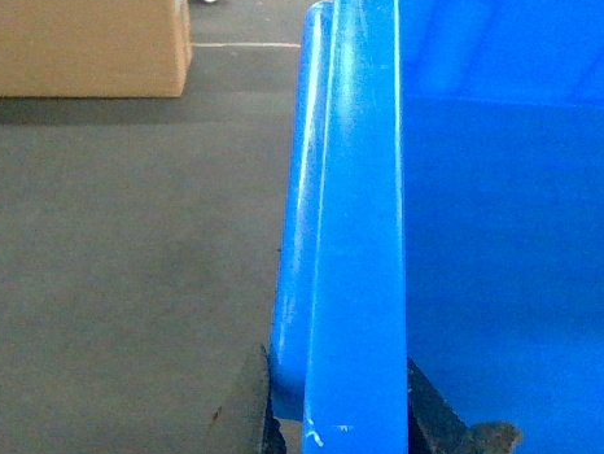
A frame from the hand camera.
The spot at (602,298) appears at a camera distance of 260 millimetres.
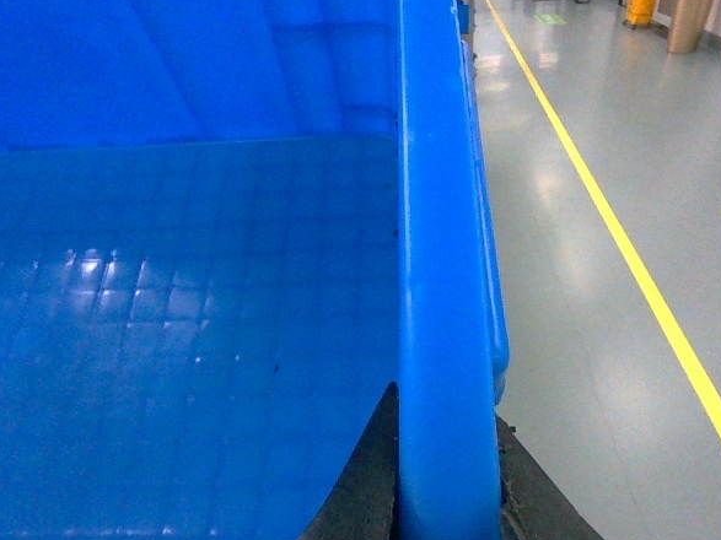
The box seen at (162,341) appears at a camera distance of 267 millimetres.
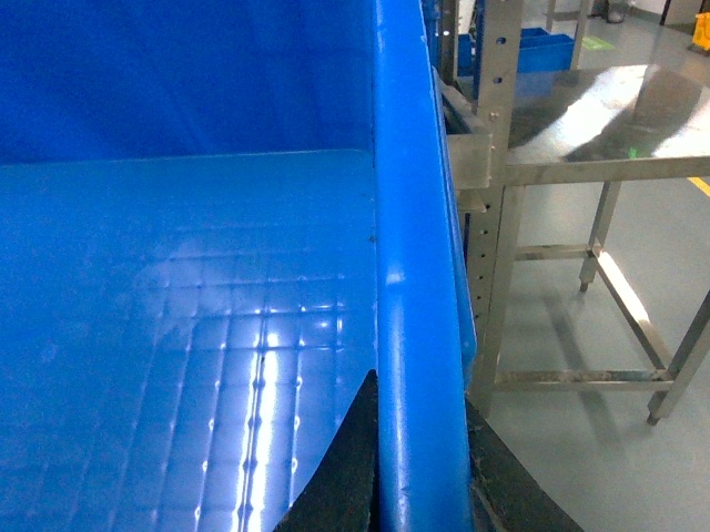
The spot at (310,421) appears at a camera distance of 232 millimetres.
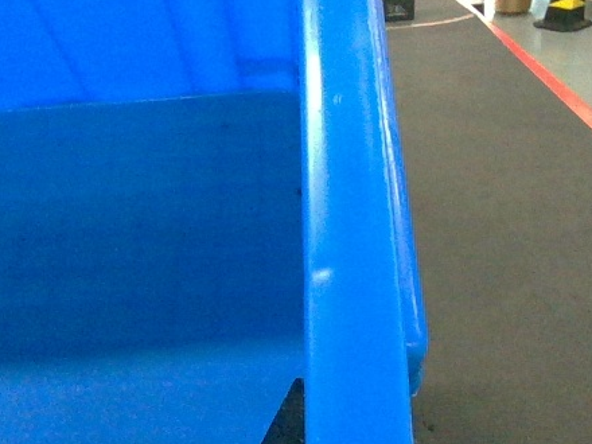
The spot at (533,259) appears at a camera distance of 541 millimetres.
